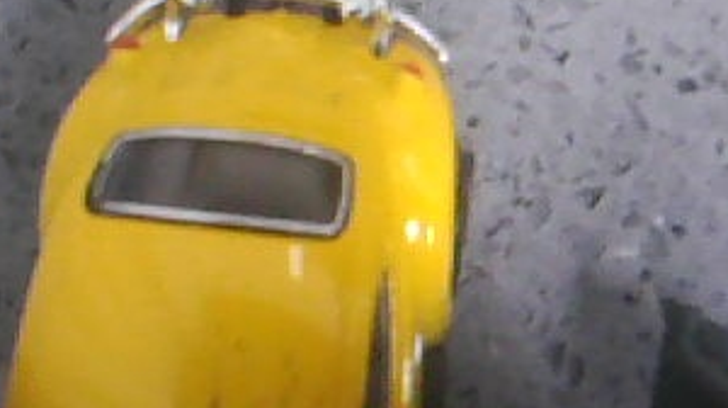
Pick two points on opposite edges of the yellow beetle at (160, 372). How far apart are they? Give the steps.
Physical size ≈ 3.9 cm
Opposite edges: (16, 360), (422, 396)
Size in pixels = √((422 − 16)² + (396 − 360)²) = 408 px
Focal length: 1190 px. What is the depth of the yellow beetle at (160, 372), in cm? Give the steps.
Distance = focal length × physical size ÷ size in pixels = 1190 × 3.9 ÷ 408 = 11.4 cm
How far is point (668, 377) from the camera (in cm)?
11.2
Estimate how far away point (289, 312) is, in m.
0.107
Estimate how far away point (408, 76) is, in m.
0.125
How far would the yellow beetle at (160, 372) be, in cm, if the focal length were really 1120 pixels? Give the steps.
Distance = focal length × physical size ÷ size in pixels = 1120 × 3.9 ÷ 408 = 10.7 cm
